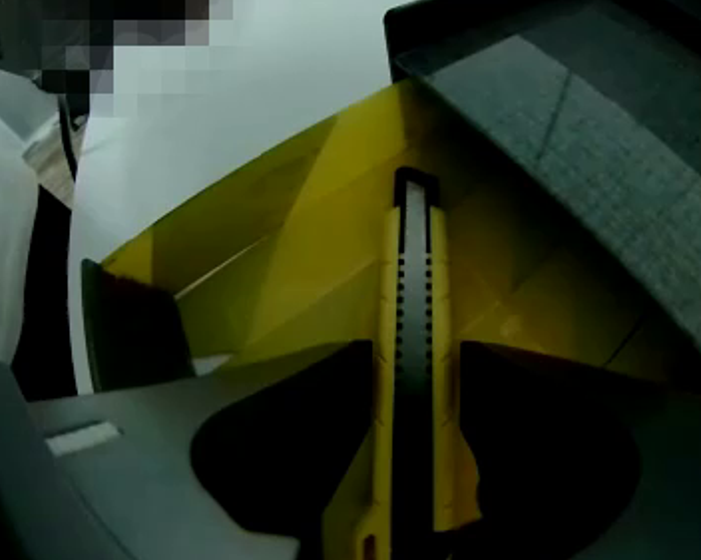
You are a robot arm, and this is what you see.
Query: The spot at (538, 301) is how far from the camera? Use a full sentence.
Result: Measured from the camera, the spot at (538, 301) is 11 cm away.
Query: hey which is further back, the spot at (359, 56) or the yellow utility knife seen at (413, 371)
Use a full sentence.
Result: Between the yellow utility knife seen at (413, 371) and the spot at (359, 56), the one that lies farther from the camera is the spot at (359, 56).
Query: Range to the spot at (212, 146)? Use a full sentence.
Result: The range from the camera to the spot at (212, 146) is 19 cm.
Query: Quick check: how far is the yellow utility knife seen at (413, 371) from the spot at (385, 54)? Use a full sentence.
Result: From the yellow utility knife seen at (413, 371) to the spot at (385, 54) it is 21 cm.
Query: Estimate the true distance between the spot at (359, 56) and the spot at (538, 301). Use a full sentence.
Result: The spot at (359, 56) and the spot at (538, 301) sit about 21 cm from each other.
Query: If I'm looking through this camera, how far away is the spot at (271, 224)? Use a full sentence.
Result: In this image, the depth of the spot at (271, 224) is roughly 15 cm.
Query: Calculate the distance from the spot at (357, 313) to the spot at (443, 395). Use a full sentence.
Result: The estimated distance from the spot at (443, 395) to the spot at (357, 313) is 5 cm.
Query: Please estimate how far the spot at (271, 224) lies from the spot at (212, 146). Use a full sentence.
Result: The spot at (271, 224) and the spot at (212, 146) sit about 9 cm from each other.
